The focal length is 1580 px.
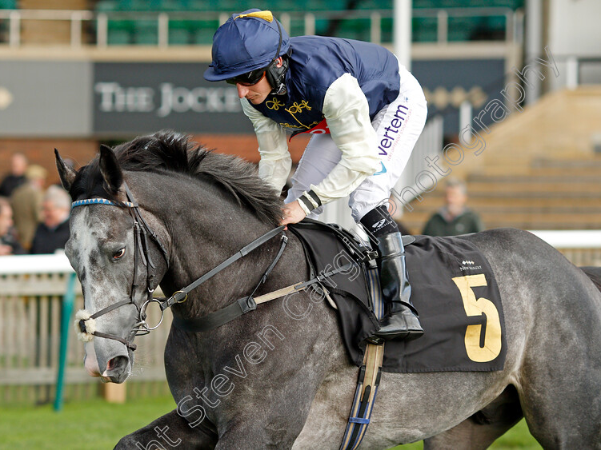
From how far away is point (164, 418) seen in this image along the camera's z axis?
19.1 feet

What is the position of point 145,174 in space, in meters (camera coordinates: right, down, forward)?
(-0.53, -0.17, 5.43)

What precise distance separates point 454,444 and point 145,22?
2116 cm

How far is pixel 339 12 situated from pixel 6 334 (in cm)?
1600

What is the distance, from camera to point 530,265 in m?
6.76

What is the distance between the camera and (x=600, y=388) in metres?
6.59

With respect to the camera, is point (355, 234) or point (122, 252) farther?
point (355, 234)

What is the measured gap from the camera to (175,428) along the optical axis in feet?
19.0

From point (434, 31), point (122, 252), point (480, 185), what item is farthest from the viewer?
point (434, 31)

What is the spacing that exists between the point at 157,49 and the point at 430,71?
4507mm

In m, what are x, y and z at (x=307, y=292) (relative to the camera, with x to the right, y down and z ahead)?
(0.03, 0.24, 5.72)

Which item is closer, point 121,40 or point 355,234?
point 355,234

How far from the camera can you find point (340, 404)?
5.87 meters

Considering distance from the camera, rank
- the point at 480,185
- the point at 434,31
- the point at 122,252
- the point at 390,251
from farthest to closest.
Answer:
the point at 434,31
the point at 480,185
the point at 390,251
the point at 122,252

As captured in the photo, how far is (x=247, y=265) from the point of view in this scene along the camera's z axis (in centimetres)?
564

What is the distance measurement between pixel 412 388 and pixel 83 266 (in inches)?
69.0

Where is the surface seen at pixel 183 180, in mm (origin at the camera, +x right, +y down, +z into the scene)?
(-416, -160, 5624)

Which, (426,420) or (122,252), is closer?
(122,252)

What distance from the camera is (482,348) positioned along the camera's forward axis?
6.31 m

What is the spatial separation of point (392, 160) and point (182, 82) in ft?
62.0

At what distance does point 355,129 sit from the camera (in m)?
5.73

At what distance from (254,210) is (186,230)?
0.45 metres

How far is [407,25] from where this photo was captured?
780 inches
